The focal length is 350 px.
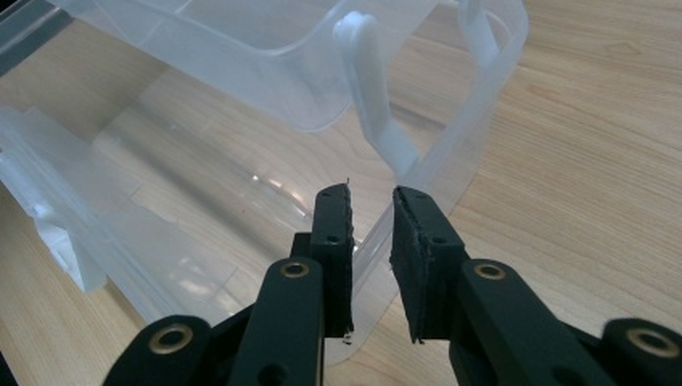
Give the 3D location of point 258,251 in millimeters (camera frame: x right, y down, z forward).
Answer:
(-54, 38, 228)

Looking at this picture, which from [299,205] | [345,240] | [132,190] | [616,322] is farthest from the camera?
[132,190]

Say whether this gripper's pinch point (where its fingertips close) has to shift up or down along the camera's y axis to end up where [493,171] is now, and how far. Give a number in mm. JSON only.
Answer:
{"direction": "up", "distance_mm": 20}

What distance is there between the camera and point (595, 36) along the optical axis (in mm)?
249

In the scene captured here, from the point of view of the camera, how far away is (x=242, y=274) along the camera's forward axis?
8.78 inches

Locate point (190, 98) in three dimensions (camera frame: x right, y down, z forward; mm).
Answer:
(-137, -86, 319)

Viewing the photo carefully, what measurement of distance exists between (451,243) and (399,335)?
12.8 centimetres

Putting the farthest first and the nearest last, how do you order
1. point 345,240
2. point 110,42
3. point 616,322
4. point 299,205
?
1. point 110,42
2. point 299,205
3. point 345,240
4. point 616,322

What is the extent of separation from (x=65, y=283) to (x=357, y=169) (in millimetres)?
227

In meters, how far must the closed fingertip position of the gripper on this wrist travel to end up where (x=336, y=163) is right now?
0.138

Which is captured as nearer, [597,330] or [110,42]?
[597,330]

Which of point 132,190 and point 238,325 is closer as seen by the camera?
point 238,325

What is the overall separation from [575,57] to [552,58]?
1.4cm

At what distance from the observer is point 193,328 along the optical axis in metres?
0.058

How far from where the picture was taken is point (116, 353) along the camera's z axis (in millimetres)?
216

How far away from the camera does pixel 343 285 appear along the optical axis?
0.258 feet

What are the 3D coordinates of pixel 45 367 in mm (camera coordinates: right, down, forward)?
(-189, 112, 223)

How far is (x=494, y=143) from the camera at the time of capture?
0.745ft

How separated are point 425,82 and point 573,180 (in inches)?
4.80

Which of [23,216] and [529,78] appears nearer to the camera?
[529,78]

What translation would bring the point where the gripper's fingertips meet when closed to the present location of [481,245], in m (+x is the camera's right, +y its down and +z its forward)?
(0.071, 0.023, 0.085)

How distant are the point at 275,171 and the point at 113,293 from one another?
0.455 feet

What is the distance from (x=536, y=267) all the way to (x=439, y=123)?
0.112 meters

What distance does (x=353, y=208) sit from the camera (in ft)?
0.747

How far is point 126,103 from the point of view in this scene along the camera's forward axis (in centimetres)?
33.9

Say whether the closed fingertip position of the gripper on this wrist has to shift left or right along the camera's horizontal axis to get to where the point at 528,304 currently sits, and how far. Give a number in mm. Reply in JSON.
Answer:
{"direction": "right", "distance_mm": 24}

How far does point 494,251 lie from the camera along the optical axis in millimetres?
195
